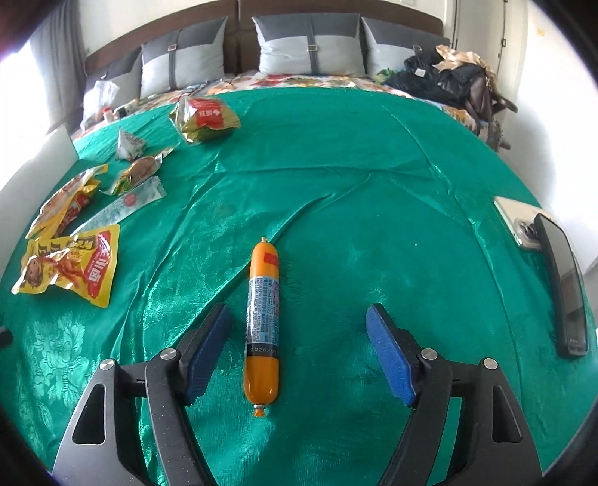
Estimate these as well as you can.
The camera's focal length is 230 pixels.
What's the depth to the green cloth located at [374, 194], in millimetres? around 183 mm
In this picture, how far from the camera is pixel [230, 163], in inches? around 8.6 in
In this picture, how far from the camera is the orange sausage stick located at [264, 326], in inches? around 4.1 in
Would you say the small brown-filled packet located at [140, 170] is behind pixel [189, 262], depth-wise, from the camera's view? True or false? true
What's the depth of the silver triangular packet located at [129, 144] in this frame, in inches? around 9.3 in
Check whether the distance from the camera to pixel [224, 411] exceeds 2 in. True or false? true
